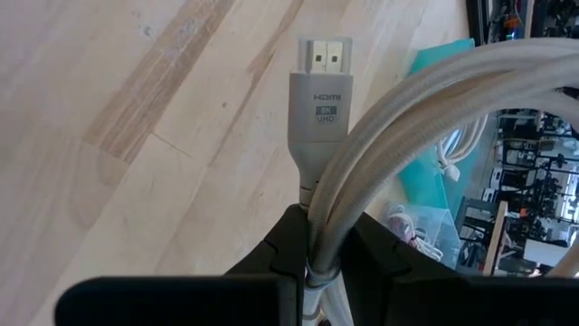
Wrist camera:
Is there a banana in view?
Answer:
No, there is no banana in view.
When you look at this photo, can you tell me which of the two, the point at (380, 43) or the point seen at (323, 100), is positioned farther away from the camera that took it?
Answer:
The point at (380, 43)
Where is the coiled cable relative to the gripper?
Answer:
The coiled cable is between the gripper's black fingers.
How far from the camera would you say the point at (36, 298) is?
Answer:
14.2 centimeters
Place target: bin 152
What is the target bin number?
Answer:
The target is bin 152.
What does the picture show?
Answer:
A black gripper holds a coiled pale HDMI cable over a wooden surface, with teal and clear containers and a cluttered room at the right.
